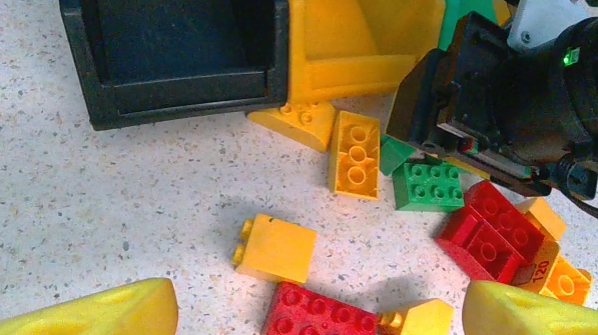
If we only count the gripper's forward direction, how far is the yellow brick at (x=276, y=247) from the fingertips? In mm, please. For the fingertips to be even with the yellow brick at (x=276, y=247), the arm must advance 109 millimeters.
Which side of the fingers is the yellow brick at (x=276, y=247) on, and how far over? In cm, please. The lateral move that lines the hand up with the yellow brick at (x=276, y=247) is 2.4 centimeters left.
